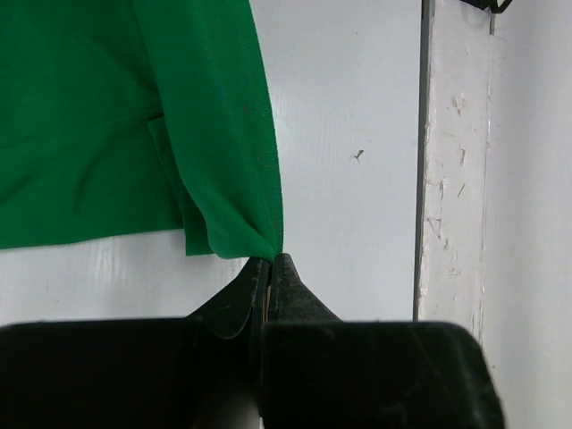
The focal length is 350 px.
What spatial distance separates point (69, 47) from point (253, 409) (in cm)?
26.3

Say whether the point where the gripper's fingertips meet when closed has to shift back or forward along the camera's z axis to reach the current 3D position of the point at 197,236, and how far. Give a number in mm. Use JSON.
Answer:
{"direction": "forward", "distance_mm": 110}

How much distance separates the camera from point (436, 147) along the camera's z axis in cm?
36.6

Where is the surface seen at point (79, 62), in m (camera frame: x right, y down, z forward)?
(-0.142, -0.107, 0.235)

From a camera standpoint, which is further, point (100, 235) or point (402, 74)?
point (402, 74)

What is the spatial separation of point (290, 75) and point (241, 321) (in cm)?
27.2

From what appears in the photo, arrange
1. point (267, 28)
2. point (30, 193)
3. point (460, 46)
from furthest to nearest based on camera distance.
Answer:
point (460, 46) > point (267, 28) > point (30, 193)

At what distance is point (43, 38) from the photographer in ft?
0.742

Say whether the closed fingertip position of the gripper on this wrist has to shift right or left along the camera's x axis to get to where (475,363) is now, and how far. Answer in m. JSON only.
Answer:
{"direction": "right", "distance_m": 0.023}

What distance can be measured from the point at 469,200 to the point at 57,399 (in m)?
0.416

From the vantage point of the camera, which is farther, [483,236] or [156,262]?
[483,236]

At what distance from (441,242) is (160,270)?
277mm

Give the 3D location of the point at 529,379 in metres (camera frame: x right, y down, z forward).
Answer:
(0.301, 0.199, 0.431)

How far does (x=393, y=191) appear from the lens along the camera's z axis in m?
0.346

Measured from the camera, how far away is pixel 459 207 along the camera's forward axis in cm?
37.6

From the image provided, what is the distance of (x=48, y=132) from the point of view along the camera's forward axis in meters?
0.226

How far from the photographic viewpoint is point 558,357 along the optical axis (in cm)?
45.5

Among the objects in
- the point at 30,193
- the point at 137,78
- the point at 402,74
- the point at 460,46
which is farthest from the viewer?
the point at 460,46

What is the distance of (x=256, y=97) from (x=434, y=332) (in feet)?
0.421

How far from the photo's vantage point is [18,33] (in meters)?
0.221

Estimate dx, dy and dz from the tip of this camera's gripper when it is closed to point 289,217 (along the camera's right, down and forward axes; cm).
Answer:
(0.6, -1.8, 15.1)

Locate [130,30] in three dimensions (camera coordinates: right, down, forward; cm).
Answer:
(-11.0, -13.1, 24.1)

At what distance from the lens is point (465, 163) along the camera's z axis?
381mm

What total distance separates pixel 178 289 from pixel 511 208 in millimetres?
399

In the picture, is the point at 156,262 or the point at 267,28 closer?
the point at 156,262

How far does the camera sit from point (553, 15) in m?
0.462

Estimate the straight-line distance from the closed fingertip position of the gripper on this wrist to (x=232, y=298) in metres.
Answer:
0.058
